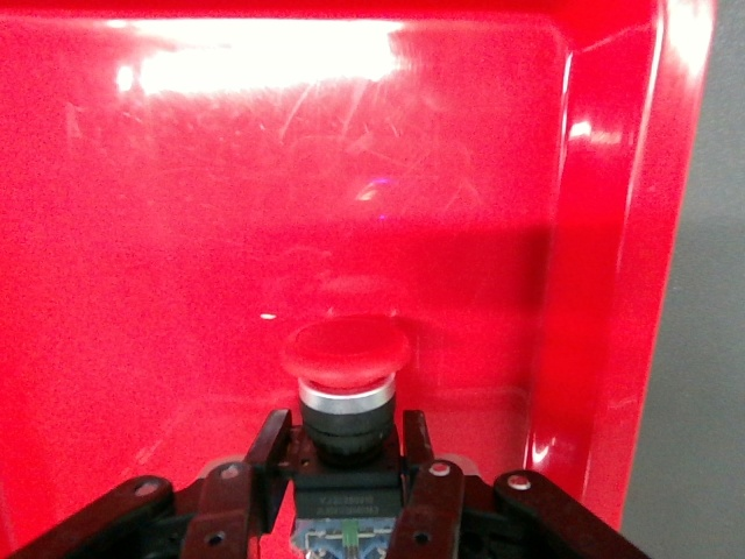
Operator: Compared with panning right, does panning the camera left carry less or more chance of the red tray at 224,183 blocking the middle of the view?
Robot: more
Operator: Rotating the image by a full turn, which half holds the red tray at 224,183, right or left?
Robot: left
